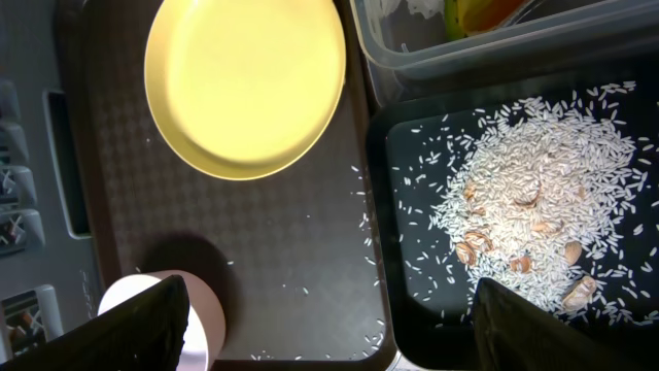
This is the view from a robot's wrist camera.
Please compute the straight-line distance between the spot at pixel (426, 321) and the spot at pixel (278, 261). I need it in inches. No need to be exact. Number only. 5
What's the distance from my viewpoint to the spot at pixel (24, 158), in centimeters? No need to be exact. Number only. 30
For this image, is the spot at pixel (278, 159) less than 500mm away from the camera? Yep
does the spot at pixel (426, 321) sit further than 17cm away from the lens Yep
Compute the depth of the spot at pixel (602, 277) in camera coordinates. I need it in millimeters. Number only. 230
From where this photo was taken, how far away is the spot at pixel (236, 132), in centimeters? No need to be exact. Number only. 30
